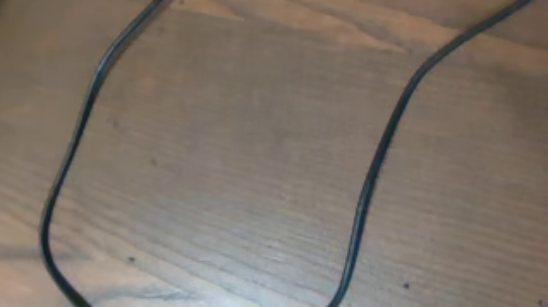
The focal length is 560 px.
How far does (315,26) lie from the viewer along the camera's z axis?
35.3 cm

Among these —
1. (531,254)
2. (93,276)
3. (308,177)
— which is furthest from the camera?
(93,276)

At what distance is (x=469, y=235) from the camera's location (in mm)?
316

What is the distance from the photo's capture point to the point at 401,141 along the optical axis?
0.332m

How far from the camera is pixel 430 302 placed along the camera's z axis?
316mm

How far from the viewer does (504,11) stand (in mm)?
326

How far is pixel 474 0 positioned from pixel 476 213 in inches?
4.87

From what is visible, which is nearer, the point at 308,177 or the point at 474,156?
the point at 474,156

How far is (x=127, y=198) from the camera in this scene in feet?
1.212

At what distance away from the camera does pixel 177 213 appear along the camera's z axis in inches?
14.15

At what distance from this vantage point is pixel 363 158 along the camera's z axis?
13.22 inches

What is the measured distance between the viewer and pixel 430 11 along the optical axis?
0.338 m

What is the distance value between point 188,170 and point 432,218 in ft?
0.502

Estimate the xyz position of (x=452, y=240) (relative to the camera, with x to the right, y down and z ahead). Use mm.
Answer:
(99, 49, 318)

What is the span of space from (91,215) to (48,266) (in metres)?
0.048

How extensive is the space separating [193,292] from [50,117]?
16.4 centimetres

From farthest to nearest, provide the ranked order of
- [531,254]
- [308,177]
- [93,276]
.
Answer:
[93,276]
[308,177]
[531,254]

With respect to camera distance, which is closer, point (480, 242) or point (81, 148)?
point (480, 242)

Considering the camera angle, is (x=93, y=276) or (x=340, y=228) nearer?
(x=340, y=228)

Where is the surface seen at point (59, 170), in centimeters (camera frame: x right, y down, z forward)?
(-15.2, 1.2, 38.6)

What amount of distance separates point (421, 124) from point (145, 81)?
18.3 centimetres

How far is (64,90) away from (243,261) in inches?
7.08

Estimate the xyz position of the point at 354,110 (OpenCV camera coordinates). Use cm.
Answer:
(4.8, -2.6, 34.1)
